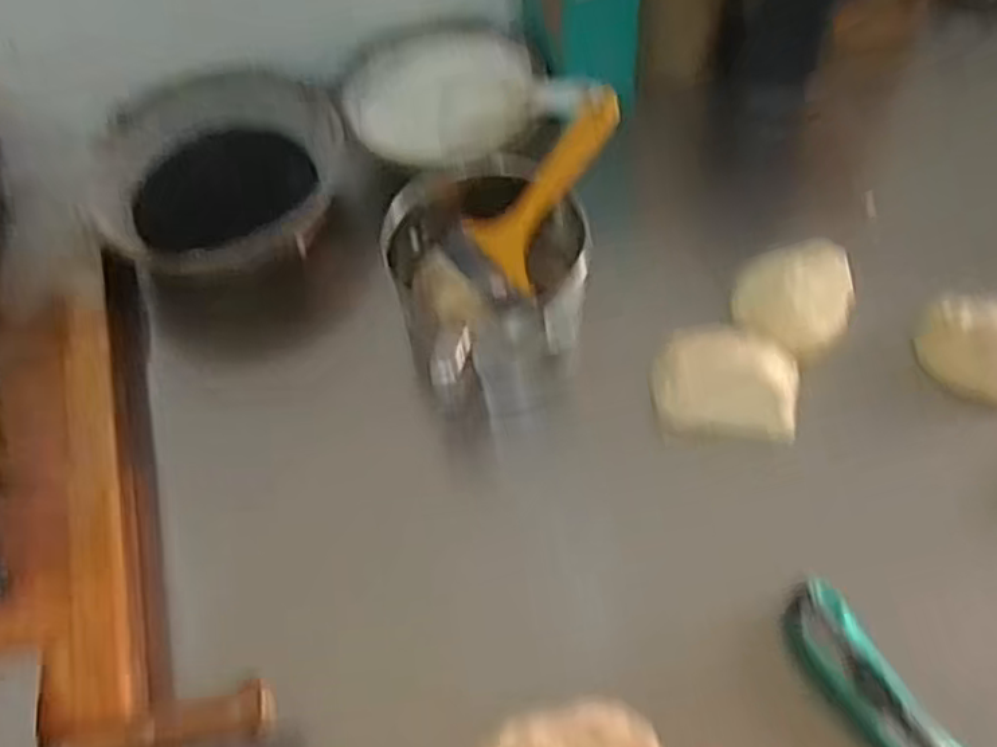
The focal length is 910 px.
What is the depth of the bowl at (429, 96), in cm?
71.3
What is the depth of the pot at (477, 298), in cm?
62.6
